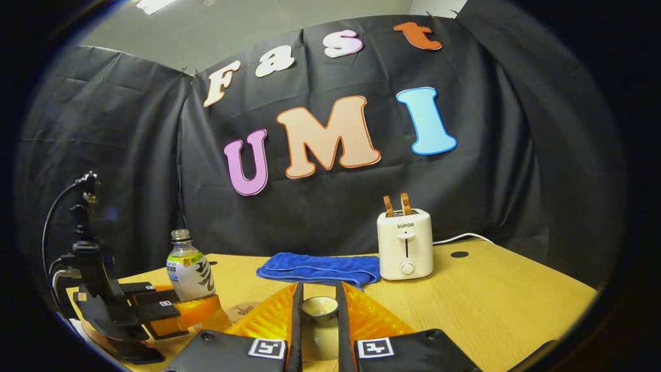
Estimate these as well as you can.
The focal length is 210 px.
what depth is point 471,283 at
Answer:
303 mm.
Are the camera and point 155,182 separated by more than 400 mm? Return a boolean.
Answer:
True
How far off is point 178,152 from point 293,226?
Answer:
906 mm.
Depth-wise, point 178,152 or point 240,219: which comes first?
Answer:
Point 240,219.
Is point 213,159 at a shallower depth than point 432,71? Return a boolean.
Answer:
False
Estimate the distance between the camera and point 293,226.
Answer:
808 mm.
